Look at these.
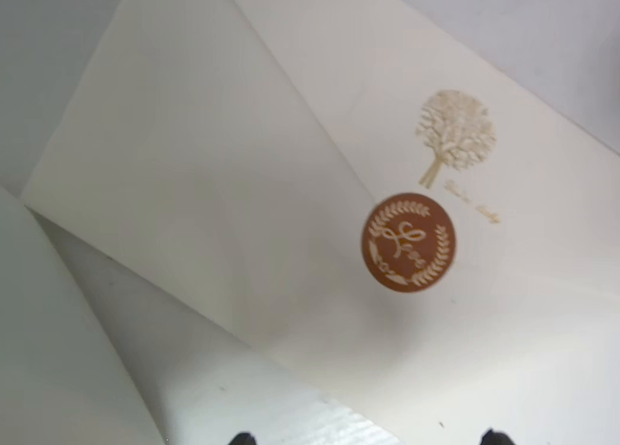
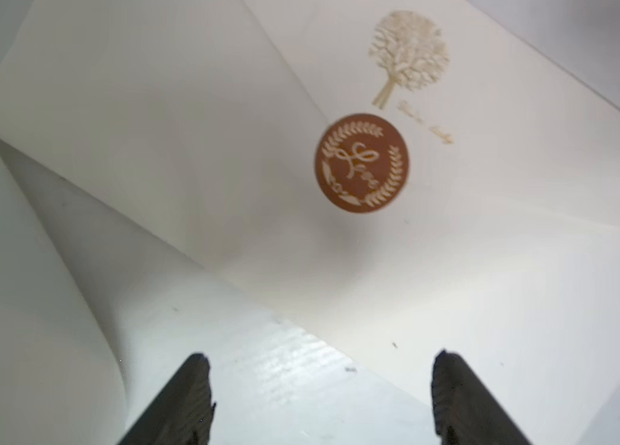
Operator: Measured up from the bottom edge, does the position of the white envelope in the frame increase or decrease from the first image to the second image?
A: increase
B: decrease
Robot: A
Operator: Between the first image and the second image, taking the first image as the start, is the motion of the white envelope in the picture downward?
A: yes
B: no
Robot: B
